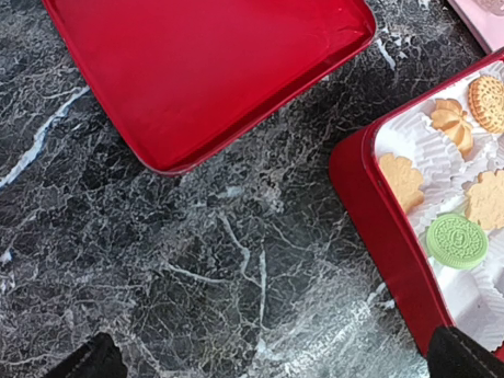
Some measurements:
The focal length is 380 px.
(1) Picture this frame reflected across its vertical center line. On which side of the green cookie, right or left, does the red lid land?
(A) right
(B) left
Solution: (A) right
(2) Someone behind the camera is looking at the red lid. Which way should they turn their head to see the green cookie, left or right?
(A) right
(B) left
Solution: (A) right
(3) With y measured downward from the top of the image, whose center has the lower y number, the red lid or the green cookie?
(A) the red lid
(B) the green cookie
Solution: (A) the red lid
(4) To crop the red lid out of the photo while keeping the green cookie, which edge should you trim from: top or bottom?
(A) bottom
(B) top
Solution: (B) top
